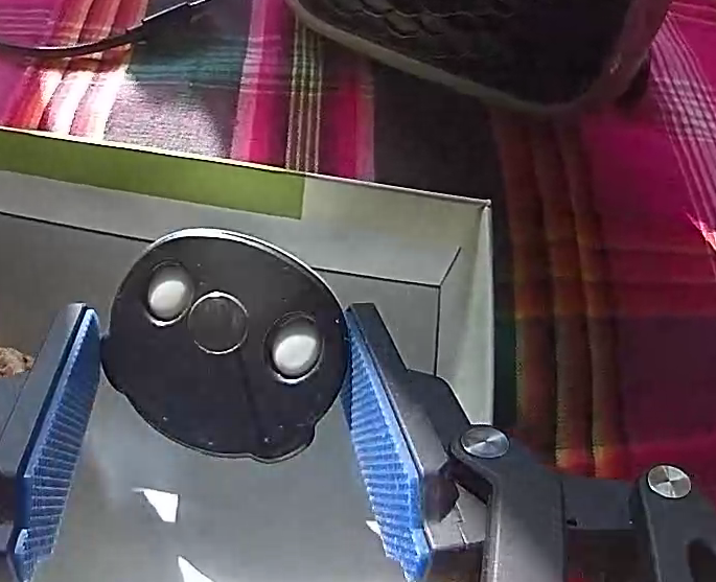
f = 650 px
Question: How long would a straight line from point column 361, row 341 to point column 459, row 432 be in m? Digits only.
Answer: 0.027

Question: Let me know whether point column 224, row 566 is farther from the camera than 0.072 metres. (yes/no)
Answer: Yes

Question: If you stretched a string from point column 613, row 176 straight to point column 125, row 220, how long would it be in m? Digits only.
Answer: 0.139

Question: Checking: how far is point column 361, row 341 from my camera right now in m? Digits only.
Answer: 0.112

Question: How far away from the viewer does point column 459, row 432 sit in m? Digits only.
Answer: 0.093

Question: Camera-wise, point column 171, row 24 or point column 125, row 220, which is closer?
Answer: point column 125, row 220

